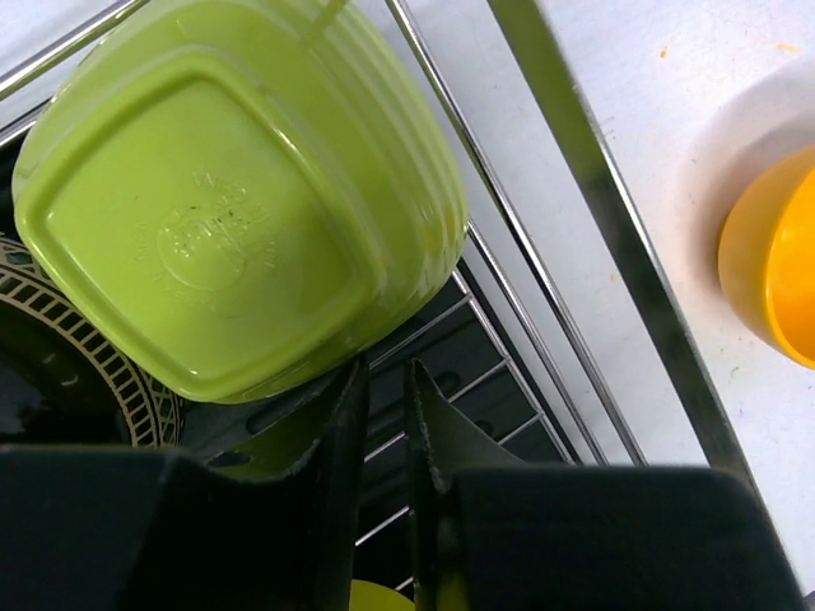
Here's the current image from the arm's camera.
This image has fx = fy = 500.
If I wanted my jaws lined up with the black patterned bowl at (57, 369), how far would I slide sideways in centimetres? Reply in plain English. Answer: To line the gripper up with the black patterned bowl at (57, 369), it needs to move 7.7 cm to the left.
How far from the camera would you say the black patterned bowl at (57, 369) is in centimetres? Reply in plain English. Answer: The z-distance from the camera to the black patterned bowl at (57, 369) is 11.7 cm.
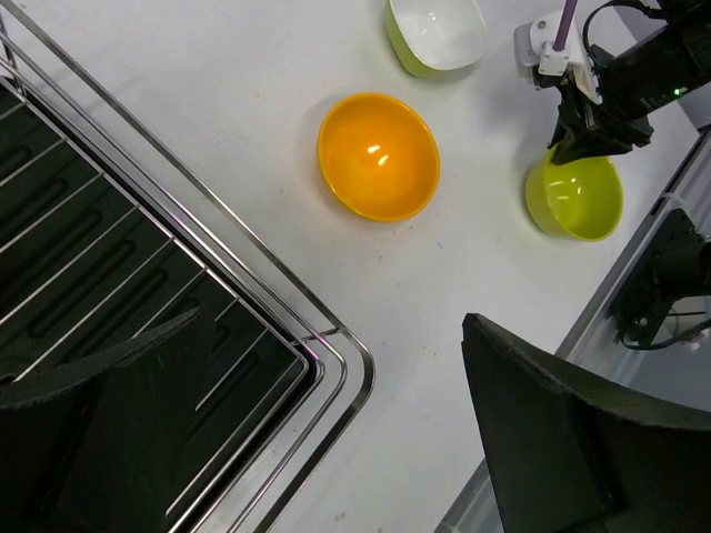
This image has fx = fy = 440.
If I wanted my jaws lined up with the white bowl at (437, 31), how far would I slide sideways in centimetres? Reply in plain English. Answer: To line the gripper up with the white bowl at (437, 31), it needs to move 9.1 cm to the right.
How far from the camera would you say the orange bowl at (378, 156) is in centimetres? Reply in plain English. Answer: The z-distance from the camera to the orange bowl at (378, 156) is 40.1 cm.
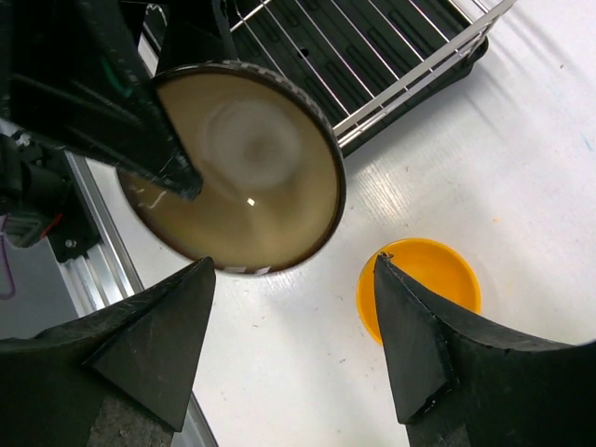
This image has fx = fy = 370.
If I wanted my jaws lined up with the black drip tray at (372, 56), how far would I slide sideways in centimetres? Reply in plain English. Answer: To line the gripper up with the black drip tray at (372, 56), it needs to move 7.9 cm to the right.
How far from the camera would you say the black drip tray at (372, 56) is in centimetres? Reply in plain English. Answer: The z-distance from the camera to the black drip tray at (372, 56) is 41.2 cm.
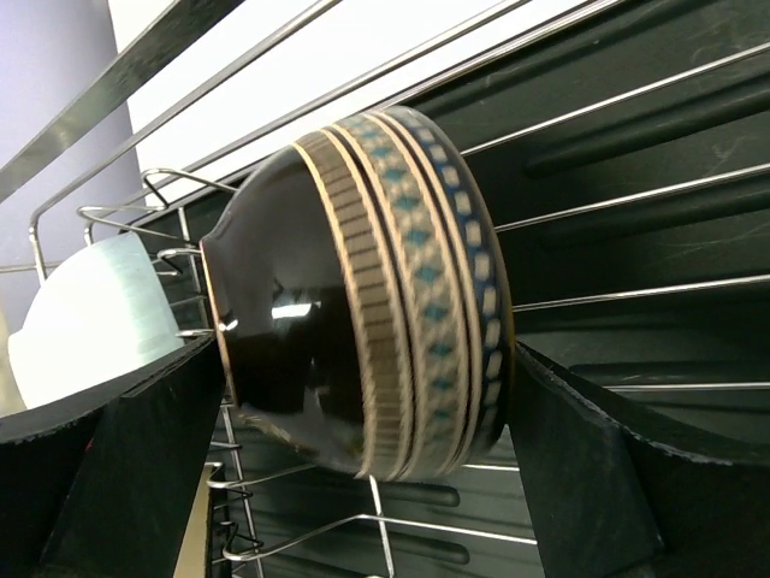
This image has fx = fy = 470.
How far from the camera would you say the black patterned bowl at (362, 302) is in centimetres? Reply in plain English. Answer: The z-distance from the camera to the black patterned bowl is 10.0 cm.
